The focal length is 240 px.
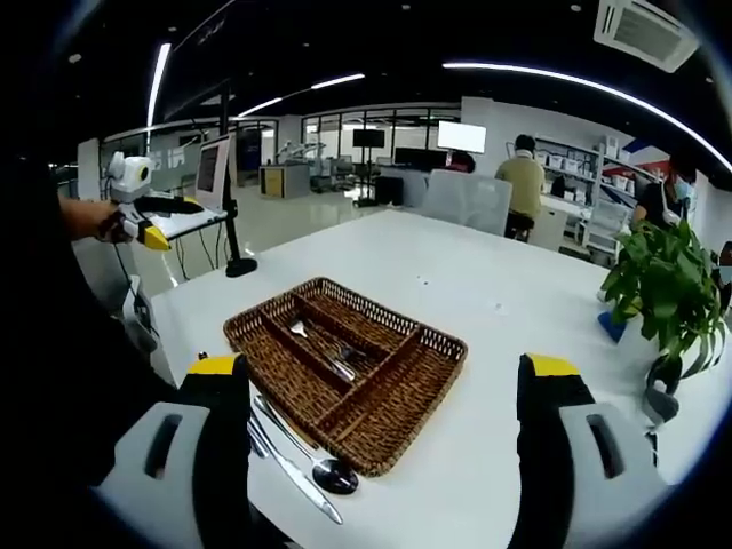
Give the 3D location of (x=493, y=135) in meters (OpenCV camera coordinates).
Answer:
(2.383, -2.483, 4.162)

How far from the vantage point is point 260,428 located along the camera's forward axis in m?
0.237

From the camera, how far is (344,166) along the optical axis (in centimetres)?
558.6

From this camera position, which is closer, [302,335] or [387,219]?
[302,335]

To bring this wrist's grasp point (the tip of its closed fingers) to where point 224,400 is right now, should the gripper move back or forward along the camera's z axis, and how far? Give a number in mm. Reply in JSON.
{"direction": "back", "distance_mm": 65}

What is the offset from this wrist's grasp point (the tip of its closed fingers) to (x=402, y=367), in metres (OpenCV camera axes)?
(0.027, 0.127, 0.234)

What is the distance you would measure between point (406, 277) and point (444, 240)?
13.46 inches

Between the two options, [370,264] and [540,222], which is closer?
[370,264]

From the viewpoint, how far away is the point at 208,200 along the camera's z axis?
660 mm

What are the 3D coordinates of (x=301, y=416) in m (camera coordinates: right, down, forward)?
(-0.090, 0.190, 0.226)

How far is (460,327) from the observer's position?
0.472m

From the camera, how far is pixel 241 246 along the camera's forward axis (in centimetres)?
266.4

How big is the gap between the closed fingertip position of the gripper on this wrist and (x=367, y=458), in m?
0.211

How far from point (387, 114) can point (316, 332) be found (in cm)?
594.3

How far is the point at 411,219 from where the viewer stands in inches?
45.38

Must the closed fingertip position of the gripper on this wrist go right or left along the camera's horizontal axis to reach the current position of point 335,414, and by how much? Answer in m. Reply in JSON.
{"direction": "left", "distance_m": 0.065}

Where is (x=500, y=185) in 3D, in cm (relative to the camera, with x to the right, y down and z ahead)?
(60.6, -34.5, 105.9)

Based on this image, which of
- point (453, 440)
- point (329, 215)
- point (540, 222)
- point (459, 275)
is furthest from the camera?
point (329, 215)

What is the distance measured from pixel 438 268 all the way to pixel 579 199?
454.8cm

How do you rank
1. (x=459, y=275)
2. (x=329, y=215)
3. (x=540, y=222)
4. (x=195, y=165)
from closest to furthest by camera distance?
(x=459, y=275)
(x=540, y=222)
(x=329, y=215)
(x=195, y=165)

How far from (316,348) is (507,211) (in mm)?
1066

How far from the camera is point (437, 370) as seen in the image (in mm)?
357

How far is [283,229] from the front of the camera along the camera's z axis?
3266 millimetres

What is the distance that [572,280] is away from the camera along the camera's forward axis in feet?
2.128

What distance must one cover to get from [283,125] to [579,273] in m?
6.585

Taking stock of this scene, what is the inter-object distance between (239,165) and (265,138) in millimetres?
967

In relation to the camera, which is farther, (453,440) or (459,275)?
(459,275)
